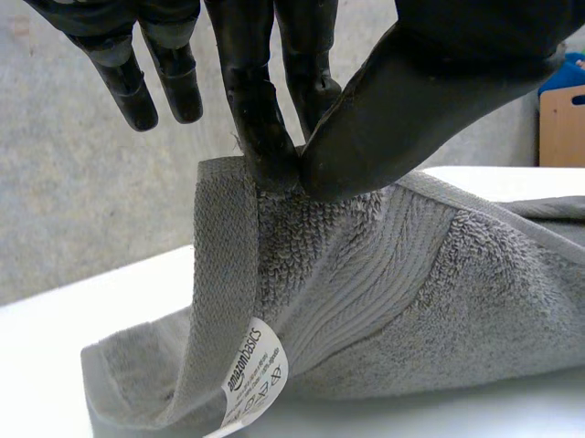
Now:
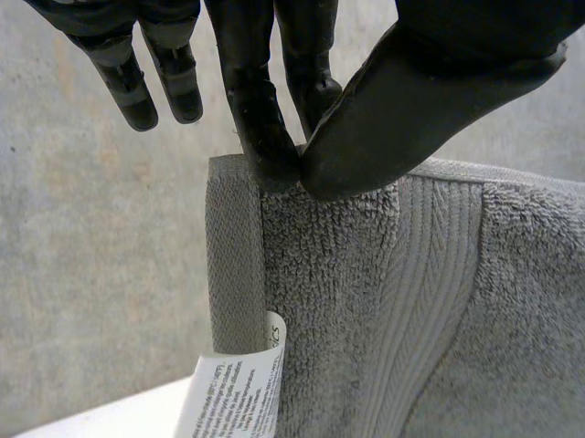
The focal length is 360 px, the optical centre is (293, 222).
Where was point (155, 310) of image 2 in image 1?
[62, 201]
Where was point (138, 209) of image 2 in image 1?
[22, 79]
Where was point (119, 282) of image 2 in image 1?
[10, 168]
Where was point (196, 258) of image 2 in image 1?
[105, 142]
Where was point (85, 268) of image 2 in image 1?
out of view
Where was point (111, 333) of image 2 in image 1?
[8, 226]
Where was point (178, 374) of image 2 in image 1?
[98, 269]
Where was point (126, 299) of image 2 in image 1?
[23, 188]
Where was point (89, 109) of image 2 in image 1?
out of view
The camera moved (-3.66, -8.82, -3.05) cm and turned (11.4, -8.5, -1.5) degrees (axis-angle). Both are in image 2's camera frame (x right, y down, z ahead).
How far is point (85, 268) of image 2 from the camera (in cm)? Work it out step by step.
Same point in image 1: out of view, so can't triangulate
Depth by eye ≈ 63.7 cm
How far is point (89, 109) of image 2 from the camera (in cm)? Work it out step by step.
Same point in image 1: out of view, so can't triangulate
Depth by eye ≈ 64.5 cm
